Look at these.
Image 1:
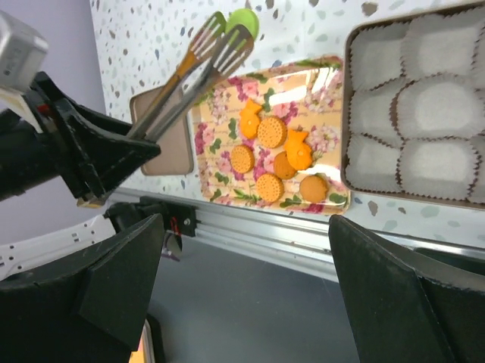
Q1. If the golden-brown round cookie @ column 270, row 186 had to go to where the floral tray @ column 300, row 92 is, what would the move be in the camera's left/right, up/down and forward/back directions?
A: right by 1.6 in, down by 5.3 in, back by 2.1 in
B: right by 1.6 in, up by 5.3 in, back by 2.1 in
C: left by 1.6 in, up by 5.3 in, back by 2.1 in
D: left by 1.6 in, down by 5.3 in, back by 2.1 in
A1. B: right by 1.6 in, up by 5.3 in, back by 2.1 in

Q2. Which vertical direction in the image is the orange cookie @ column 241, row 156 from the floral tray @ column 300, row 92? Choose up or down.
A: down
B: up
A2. A: down

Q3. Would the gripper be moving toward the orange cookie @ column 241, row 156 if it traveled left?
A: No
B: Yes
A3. B: Yes

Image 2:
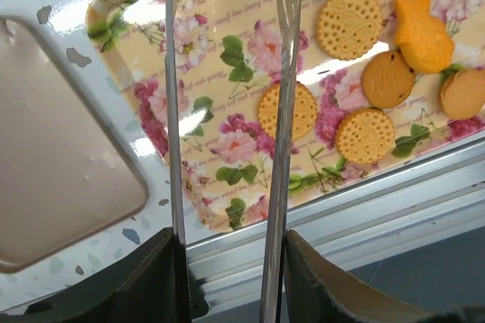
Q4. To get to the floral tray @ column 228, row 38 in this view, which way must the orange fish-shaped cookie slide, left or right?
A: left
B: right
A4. A: left

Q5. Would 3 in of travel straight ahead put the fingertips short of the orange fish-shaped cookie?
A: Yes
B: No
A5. A: Yes

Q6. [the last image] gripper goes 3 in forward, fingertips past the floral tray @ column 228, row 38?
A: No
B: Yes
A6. A: No

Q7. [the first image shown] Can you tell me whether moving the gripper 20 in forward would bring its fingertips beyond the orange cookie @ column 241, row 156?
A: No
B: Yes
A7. B: Yes

